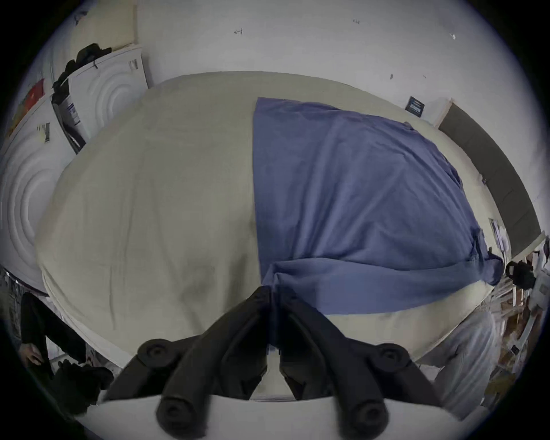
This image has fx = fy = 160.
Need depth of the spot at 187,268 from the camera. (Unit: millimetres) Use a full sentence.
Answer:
Along the camera's viewing axis, the spot at 187,268 is 135 millimetres out.
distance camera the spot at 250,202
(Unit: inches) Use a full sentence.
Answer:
Along the camera's viewing axis, the spot at 250,202 is 7 inches out.
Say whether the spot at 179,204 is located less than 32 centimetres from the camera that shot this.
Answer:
yes
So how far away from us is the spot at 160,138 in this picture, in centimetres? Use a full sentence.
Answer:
The spot at 160,138 sits 23 centimetres from the camera.
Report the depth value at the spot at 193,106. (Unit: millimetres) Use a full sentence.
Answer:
Seen from the camera, the spot at 193,106 lies at a depth of 305 millimetres.
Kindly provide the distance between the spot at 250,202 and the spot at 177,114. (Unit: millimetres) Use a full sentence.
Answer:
The estimated distance from the spot at 177,114 to the spot at 250,202 is 327 millimetres.
